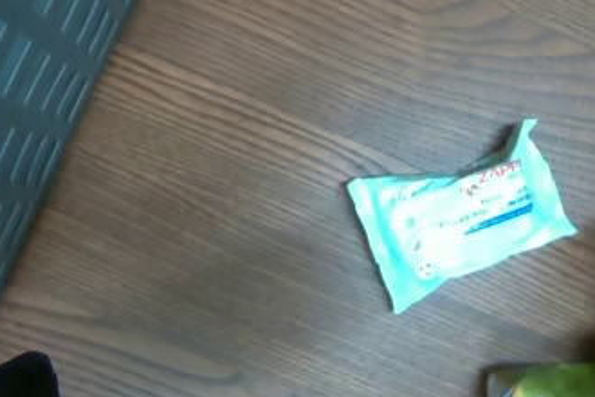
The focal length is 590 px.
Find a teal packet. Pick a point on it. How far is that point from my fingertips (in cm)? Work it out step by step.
Where the fingertips would meet: at (350, 387), depth ≈ 9.5 cm
Teal packet: at (448, 224), depth ≈ 35.0 cm
Ahead = object depth − fingertip depth = 35.0 − 9.5 = 25.5 cm
Right of the fingertips ≈ 5.6 cm
Down from the fingertips ≈ -0.7 cm
Straight-line distance = √(ahead² + right² + down²) = √(25.5² + 5.6² + (-0.7)²) = 26.1 cm
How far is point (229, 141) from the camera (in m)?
0.370
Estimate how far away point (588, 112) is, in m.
0.393
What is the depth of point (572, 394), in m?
0.343
